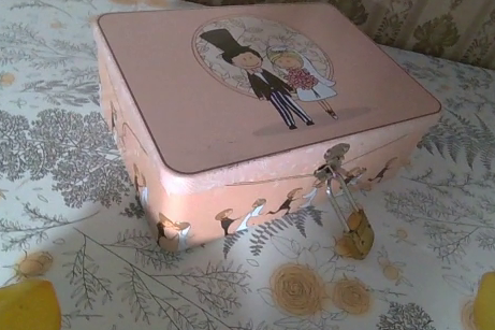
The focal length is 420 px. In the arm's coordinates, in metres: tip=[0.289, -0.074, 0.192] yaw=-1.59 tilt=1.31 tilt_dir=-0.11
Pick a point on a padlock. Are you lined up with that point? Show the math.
Padlock: pixel (353, 235)
Going straight down, the gripper lands: below the image
Offset right in the image ≈ 0.122 m
Offset up in the image ≈ 0.144 m
Image right, in the arm's axes = (cos(yaw), sin(yaw)) = (cos(-1.59), sin(-1.59)) = (-0.019, -1.000)
Image up, in the arm's axes = (-sin(yaw), cos(yaw)) = (1.000, -0.019)
Move = offset right × image right + offset up × image up = 0.122 × (-0.019, -1.000) + 0.144 × (1.000, -0.019) = (0.142, -0.125) m
Goal = tip + move = (0.289, -0.074) + (0.142, -0.125) = (0.431, -0.199) m
Distance to move = √(0.142² + (-0.125)²) = 0.189 m
Lined up (within 0.02 m)? 0.189 ≥ 0.02, so no
